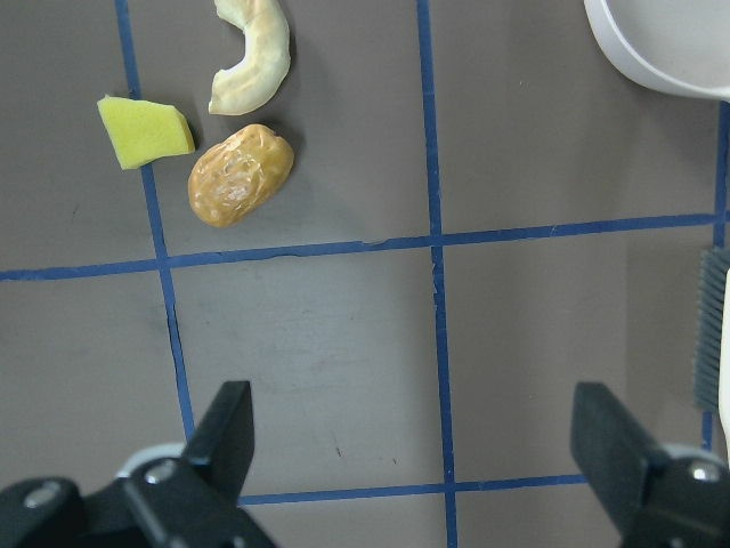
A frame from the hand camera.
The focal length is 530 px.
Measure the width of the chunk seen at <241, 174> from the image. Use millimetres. 54 millimetres
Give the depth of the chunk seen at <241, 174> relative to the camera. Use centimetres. The depth is 39.8 centimetres.
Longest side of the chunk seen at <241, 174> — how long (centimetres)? I make the chunk seen at <241, 174> about 9.2 centimetres.
